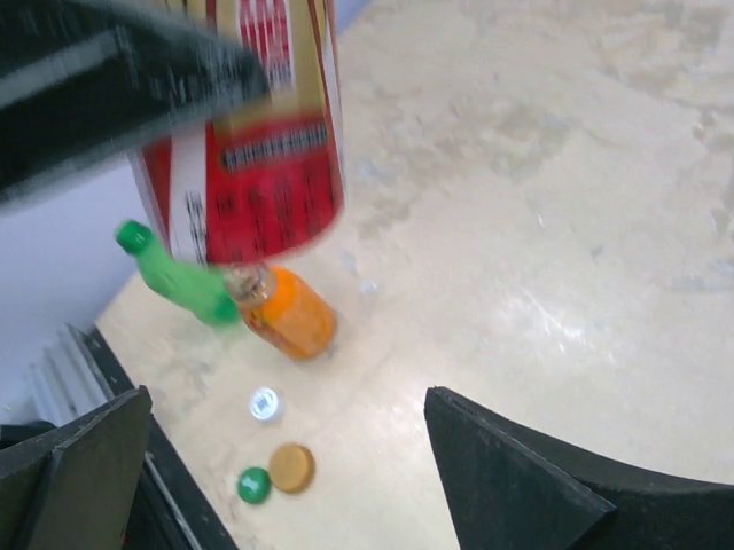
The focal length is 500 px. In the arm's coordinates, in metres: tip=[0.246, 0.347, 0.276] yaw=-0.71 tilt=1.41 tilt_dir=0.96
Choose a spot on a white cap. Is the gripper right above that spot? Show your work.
White cap: at (264, 403)
Where the gripper would land: (488, 538)
Gap right in the picture ≈ -0.172 m
Gap up in the picture ≈ 0.130 m
Picture right, in the arm's axes = (cos(yaw), sin(yaw)) = (cos(-0.71), sin(-0.71)) = (0.758, -0.652)
Picture up, in the arm's axes = (-sin(yaw), cos(yaw)) = (0.652, 0.758)
Move = gap right * picture right + gap up * picture up = -0.172 * (0.758, -0.652) + 0.130 * (0.652, 0.758) = (-0.046, 0.211) m
Target = tip + move = (0.246, 0.347) + (-0.046, 0.211) = (0.200, 0.558) m
Length of the move = sqrt((-0.046)^2 + 0.211^2) = 0.216 m
Lined up (within 0.02 m)? 0.216 >= 0.02, so no
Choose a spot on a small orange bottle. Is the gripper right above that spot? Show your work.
Small orange bottle: at (288, 314)
Where the gripper would land: (488, 538)
Gap right in the picture ≈ -0.107 m
Gap up in the picture ≈ 0.170 m
Picture right, in the arm's axes = (cos(yaw), sin(yaw)) = (cos(-0.71), sin(-0.71)) = (0.758, -0.652)
Picture up, in the arm's axes = (-sin(yaw), cos(yaw)) = (0.652, 0.758)
Move = gap right * picture right + gap up * picture up = -0.107 * (0.758, -0.652) + 0.170 * (0.652, 0.758) = (0.030, 0.199) m
Target = tip + move = (0.246, 0.347) + (0.030, 0.199) = (0.276, 0.546) m
Length of the move = sqrt(0.030^2 + 0.199^2) = 0.201 m
Lined up (within 0.02 m)? 0.201 >= 0.02, so no
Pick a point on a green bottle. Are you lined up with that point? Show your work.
Green bottle: at (187, 283)
Where the gripper would land: (488, 538)
Gap right in the picture ≈ -0.210 m
Gap up in the picture ≈ 0.232 m
Picture right, in the arm's axes = (cos(yaw), sin(yaw)) = (cos(-0.71), sin(-0.71)) = (0.758, -0.652)
Picture up, in the arm's axes = (-sin(yaw), cos(yaw)) = (0.652, 0.758)
Move = gap right * picture right + gap up * picture up = -0.210 * (0.758, -0.652) + 0.232 * (0.652, 0.758) = (-0.008, 0.313) m
Target = tip + move = (0.246, 0.347) + (-0.008, 0.313) = (0.238, 0.660) m
Length of the move = sqrt((-0.008)^2 + 0.313^2) = 0.313 m
Lined up (within 0.02 m)? 0.313 >= 0.02, so no
